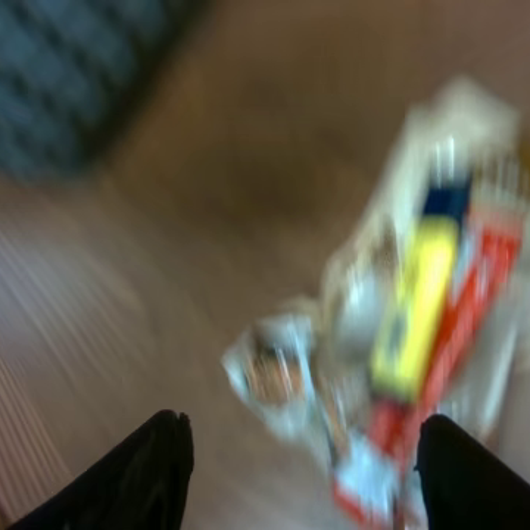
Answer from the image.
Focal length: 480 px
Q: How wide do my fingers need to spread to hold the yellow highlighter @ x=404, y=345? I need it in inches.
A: Maybe 0.9 inches.
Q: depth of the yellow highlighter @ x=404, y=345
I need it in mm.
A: About 218 millimetres from the camera.
